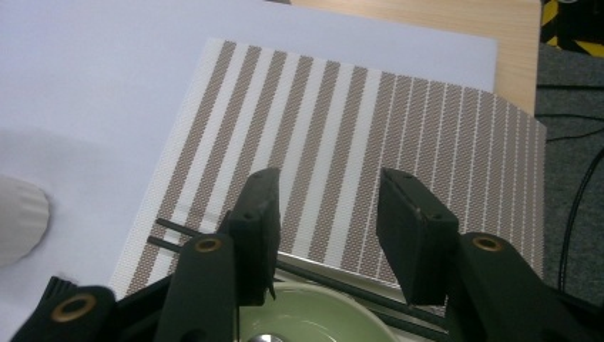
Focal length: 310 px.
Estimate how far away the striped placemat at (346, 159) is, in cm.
24.5
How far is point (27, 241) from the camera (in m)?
0.210
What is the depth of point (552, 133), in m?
0.916
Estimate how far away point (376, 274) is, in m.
0.203
